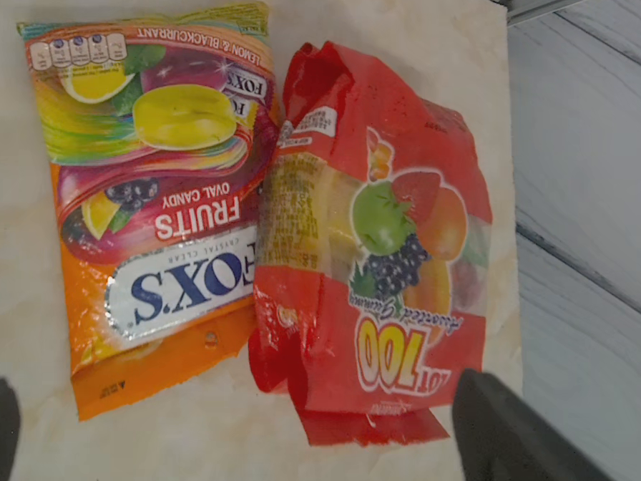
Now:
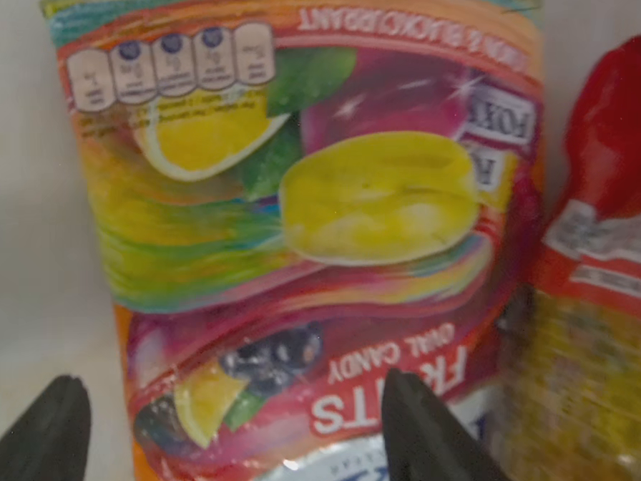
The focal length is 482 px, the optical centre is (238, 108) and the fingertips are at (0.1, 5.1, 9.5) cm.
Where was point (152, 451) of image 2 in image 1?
[70, 242]
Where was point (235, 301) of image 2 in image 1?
[112, 164]
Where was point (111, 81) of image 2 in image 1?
[50, 57]
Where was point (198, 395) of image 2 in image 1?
[94, 210]
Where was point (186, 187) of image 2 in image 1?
[86, 106]
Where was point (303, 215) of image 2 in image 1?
[145, 122]
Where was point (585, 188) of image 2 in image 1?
[289, 115]
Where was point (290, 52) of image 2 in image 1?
[133, 46]
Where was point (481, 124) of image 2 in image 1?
[235, 85]
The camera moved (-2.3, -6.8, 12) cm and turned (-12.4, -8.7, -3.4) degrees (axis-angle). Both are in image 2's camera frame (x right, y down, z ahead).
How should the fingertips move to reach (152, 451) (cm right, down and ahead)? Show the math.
Same point in image 1: (70, 242)
Lens distortion: small
Corrected for the turn = (70, 242) rotated by (12.4, 8.7, 3.4) degrees = (149, 124)
Parallax in y = 124 - 451 = -327 px
Pixels from centre = 124 - 108 = 16 px
Depth = (focal length × move down - pixels from centre × move ahead) / parallax = (482 × (-6.8) - 16 × 12) / (-327) = (-3277.6 - 192) / (-327) = -3469.6 / (-327) = 10.6 cm
Right of the camera ≈ -1.9 cm
Down from the camera ≈ 7.0 cm
Offset = (right, down, depth) - fingertips = (-1.9, 7.0, 10.6) - (0.1, 5.1, 9.5) = (-2.0, 1.9, 1.1) cm
Between the fingers? no
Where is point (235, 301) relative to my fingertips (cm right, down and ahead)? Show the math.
Same point in image 1: (112, 164)
Lens distortion: small
Corrected for the turn = (112, 164) rotated by (12.4, 8.7, 3.4) degrees = (188, 54)
Parallax in y = 54 - 301 = -247 px
Pixels from centre = 54 - 108 = -54 px
Depth = (focal length × move down - pixels from centre × move ahead) / parallax = (482 × (-6.8) - (-54) × 12) / (-247) = (-3277.6 - (-648)) / (-247) = -2629.6 / (-247) = 10.6 cm
Right of the camera ≈ -0.1 cm
Down from the camera ≈ 3.9 cm
Offset = (right, down, depth) - fingertips = (-0.1, 3.9, 10.6) - (0.1, 5.1, 9.5) = (-0.2, -1.2, 1.1) cm
Between the fingers? maybe
